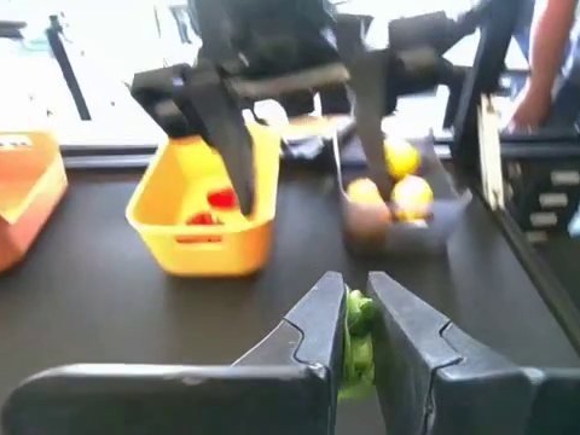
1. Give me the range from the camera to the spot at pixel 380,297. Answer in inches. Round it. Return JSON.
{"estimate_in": 3}
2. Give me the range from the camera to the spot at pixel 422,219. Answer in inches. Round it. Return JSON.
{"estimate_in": 16}
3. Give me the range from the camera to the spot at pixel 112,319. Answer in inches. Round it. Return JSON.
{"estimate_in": 15}
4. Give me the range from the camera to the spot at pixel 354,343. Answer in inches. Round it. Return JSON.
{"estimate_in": 4}
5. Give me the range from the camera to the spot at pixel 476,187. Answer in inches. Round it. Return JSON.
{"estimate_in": 21}
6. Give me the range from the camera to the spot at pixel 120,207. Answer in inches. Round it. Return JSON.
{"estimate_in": 21}
